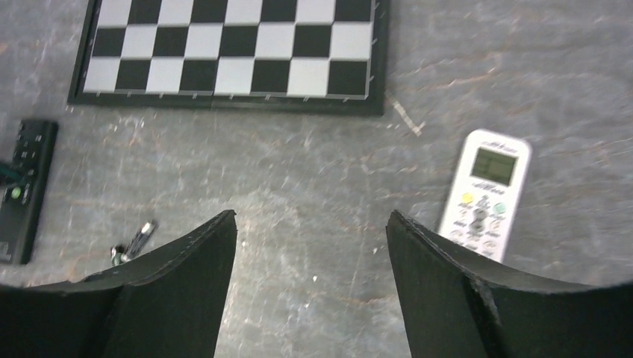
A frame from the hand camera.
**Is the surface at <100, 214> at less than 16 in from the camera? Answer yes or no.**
Yes

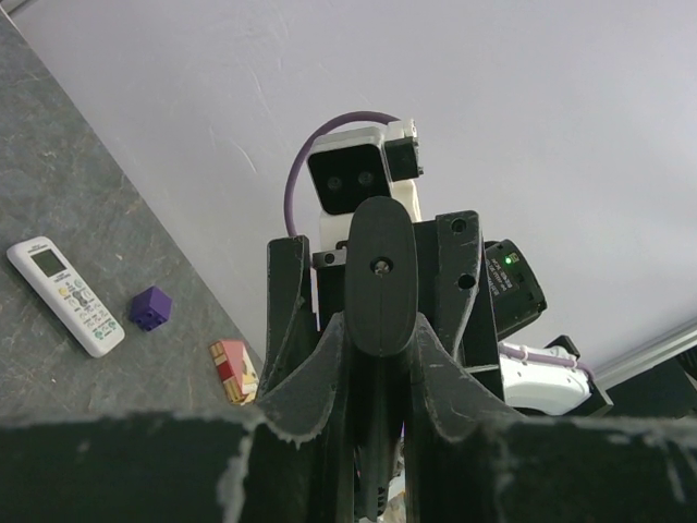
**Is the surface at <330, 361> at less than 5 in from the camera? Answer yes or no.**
Yes

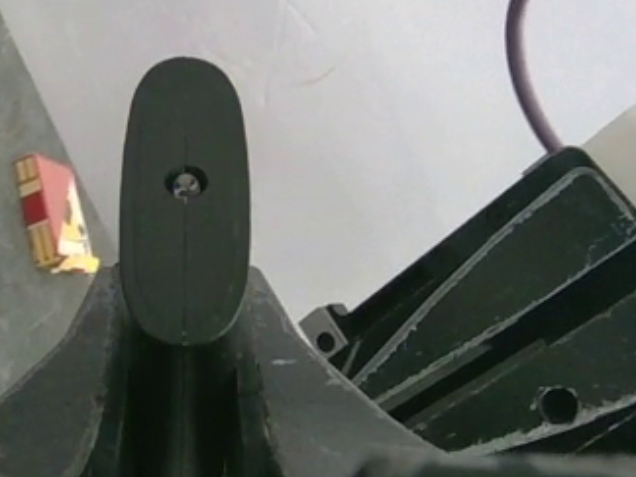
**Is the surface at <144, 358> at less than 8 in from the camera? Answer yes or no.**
Yes

